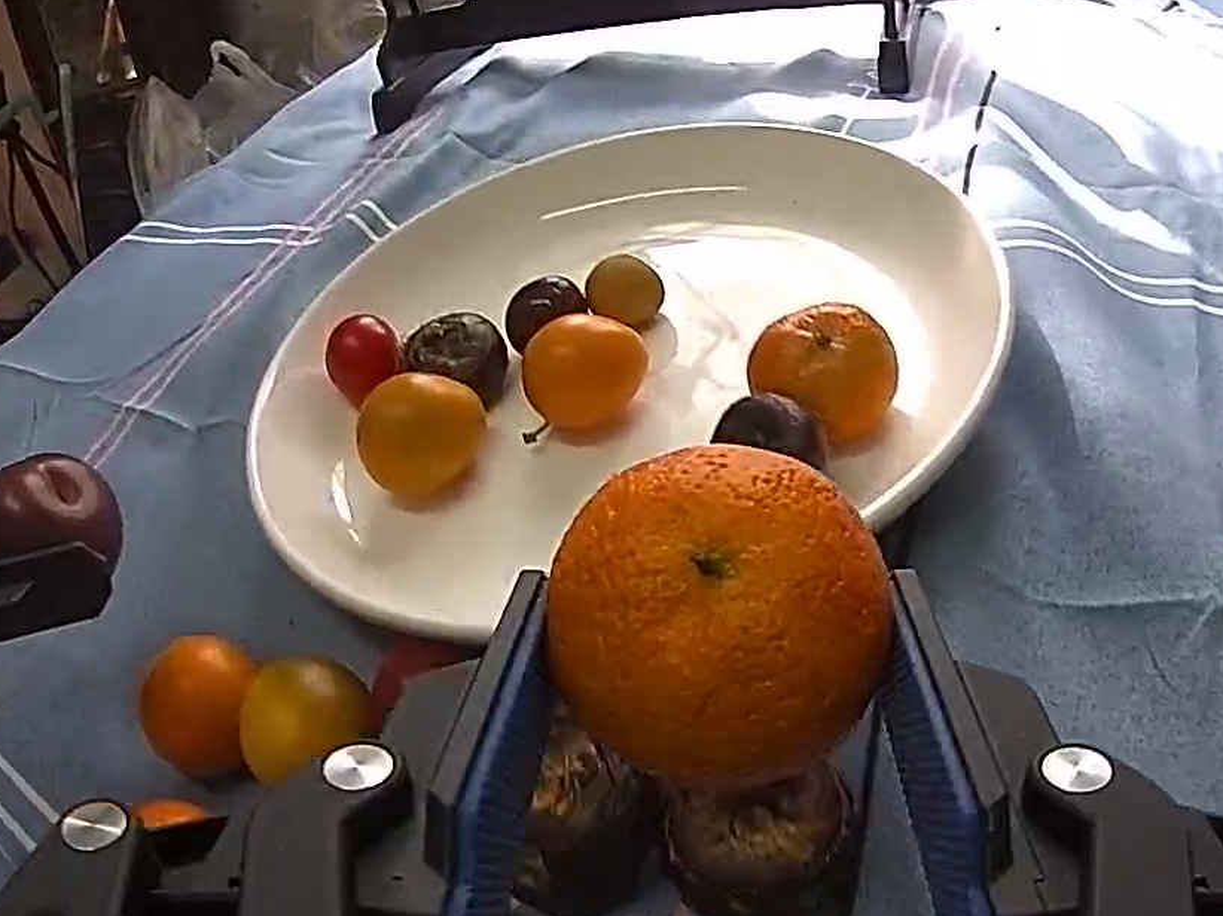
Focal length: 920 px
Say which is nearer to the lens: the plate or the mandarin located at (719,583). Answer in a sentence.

Between the mandarin located at (719,583) and the plate, the nearer to the camera turns out to be the mandarin.

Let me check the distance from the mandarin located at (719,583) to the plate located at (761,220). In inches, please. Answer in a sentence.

The distance of the mandarin located at (719,583) from the plate located at (761,220) is about 10.5 inches.

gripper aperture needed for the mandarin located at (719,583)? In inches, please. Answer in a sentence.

The width across the mandarin located at (719,583) works out to 1.7 inches.

